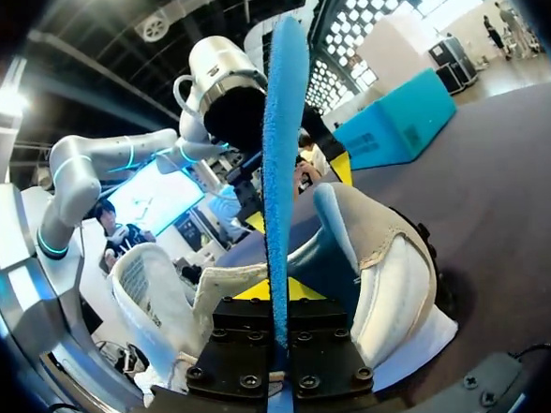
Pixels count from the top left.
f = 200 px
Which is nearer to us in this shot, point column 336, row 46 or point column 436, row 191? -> Point column 436, row 191
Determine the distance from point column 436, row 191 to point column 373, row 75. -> 686 cm
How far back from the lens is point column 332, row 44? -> 509 cm
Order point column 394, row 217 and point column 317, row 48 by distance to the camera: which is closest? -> Point column 394, row 217
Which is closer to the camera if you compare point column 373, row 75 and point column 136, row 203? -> Point column 136, row 203
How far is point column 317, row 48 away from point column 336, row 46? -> 103 cm
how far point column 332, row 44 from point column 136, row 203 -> 757 cm
